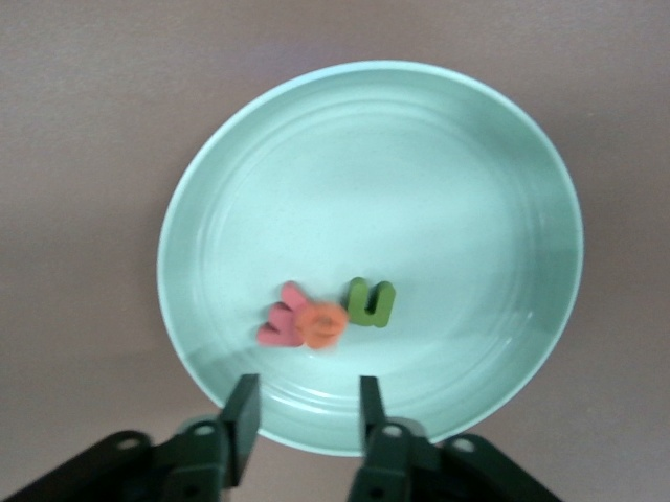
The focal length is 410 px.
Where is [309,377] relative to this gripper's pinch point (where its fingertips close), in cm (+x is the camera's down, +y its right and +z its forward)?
(1.0, -0.5, 6.3)

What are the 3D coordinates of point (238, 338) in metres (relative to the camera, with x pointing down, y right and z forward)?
(0.045, -0.052, 0.212)

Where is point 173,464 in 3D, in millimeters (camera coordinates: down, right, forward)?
(55, -43, 105)

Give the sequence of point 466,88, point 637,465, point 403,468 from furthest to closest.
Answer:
point 637,465, point 466,88, point 403,468

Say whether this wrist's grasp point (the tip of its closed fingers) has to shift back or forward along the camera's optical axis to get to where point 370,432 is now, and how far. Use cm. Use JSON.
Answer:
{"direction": "back", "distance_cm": 4.2}

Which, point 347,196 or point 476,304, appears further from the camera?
point 476,304

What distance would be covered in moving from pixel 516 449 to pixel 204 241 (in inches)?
9.31

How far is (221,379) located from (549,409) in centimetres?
20.2

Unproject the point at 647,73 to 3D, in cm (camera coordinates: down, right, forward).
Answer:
(-8.6, 14.8, 19.2)

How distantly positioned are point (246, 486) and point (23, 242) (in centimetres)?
19.2

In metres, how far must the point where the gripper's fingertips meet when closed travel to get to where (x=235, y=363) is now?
0.065

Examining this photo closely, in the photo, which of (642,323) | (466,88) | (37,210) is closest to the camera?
(466,88)

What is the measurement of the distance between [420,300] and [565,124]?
0.113 m

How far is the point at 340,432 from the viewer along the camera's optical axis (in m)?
0.227

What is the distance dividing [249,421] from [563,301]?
0.158 meters

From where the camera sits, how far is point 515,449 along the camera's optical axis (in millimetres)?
263

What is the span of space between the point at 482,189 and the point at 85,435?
0.854 ft

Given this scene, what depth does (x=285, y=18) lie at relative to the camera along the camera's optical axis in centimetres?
17.2

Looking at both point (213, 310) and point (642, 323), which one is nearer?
point (213, 310)

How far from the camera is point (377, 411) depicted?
5.11 inches

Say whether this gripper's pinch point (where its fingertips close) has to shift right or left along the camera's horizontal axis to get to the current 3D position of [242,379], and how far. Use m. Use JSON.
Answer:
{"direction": "left", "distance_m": 0.026}

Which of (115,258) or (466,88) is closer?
(466,88)

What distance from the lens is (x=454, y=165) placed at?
0.635 ft

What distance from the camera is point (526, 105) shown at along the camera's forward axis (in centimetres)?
19.2

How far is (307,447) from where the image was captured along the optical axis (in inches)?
8.58

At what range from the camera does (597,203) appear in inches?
8.33

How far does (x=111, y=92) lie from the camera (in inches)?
6.94
